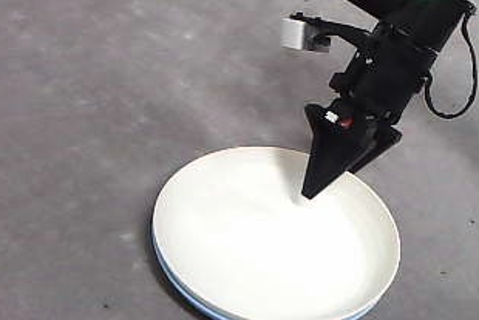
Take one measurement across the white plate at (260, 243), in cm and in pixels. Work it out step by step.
Physical span ≈ 20.1 cm
Opposite edges: (160, 193), (386, 293)
Apparent span = √((386 - 160)² + (293 - 193)²) = 247 px
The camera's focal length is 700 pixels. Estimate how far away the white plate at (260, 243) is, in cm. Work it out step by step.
Depth = focal length × physical span / apparent span = 700 × 20.1 / 247 = 57.0 cm
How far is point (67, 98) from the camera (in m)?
0.670
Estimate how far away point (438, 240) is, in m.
0.648
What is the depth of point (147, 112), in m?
0.684
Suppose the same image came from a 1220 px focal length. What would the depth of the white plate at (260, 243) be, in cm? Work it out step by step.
Depth = focal length × physical span / apparent span = 1220 × 20.1 / 247 = 99.3 cm
